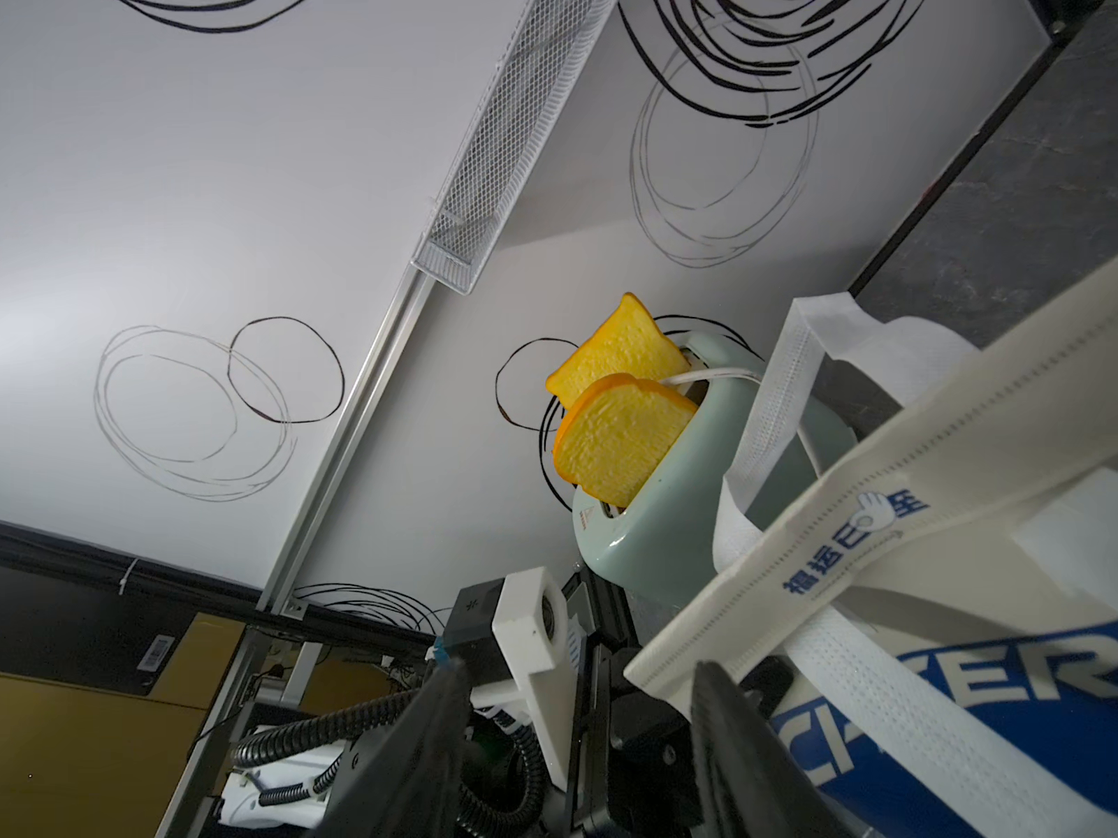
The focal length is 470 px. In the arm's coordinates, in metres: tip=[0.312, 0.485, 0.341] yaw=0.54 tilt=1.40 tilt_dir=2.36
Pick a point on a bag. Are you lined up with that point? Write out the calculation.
Bag: at (1102, 414)
Spot straight below the gripper: (895, 771)
Gap right in the picture ~ 0.092 m
Gap up in the picture ~ 0.050 m
Picture right, in the arm's axes = (cos(yaw), sin(yaw)) = (cos(0.54), sin(0.54)) = (0.858, 0.514)
Picture up, in the arm's axes = (-sin(yaw), cos(yaw)) = (-0.514, 0.858)
Move = gap right * picture right + gap up * picture up = 0.092 * (0.858, 0.514) + 0.050 * (-0.514, 0.858) = (0.053, 0.090) m
New position = tip + move = (0.312, 0.485) + (0.053, 0.090) = (0.365, 0.575) m
Distance to move = sqrt(0.053**2 + 0.090**2) = 0.104 m
Lined up (within 0.02 m)? 0.104 >= 0.02, so no
